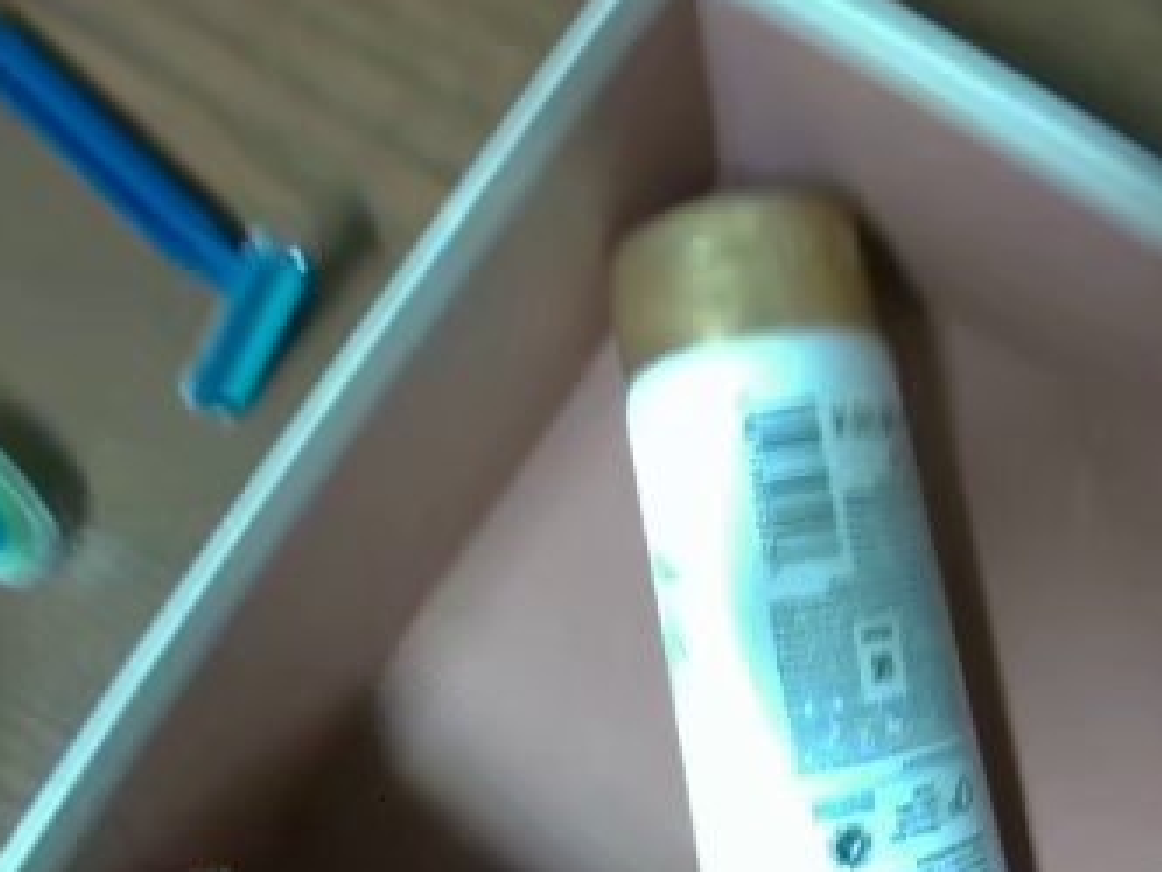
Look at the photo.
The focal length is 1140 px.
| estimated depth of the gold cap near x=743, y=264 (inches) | 7.7 |
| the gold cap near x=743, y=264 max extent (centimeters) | 4.4 |
